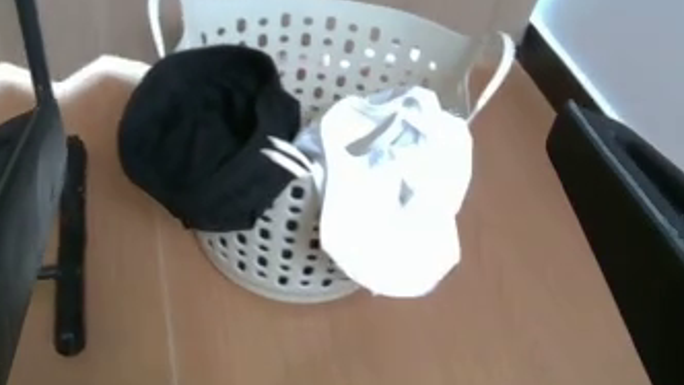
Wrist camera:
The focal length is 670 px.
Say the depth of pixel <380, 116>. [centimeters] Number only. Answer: 77.8
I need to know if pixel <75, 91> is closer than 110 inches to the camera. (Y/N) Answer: Y
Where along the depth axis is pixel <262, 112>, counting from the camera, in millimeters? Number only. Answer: 731
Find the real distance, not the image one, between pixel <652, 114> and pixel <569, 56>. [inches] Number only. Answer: 9.7
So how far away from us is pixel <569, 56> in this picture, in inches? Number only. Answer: 55.1
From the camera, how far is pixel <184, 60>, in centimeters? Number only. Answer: 78.0
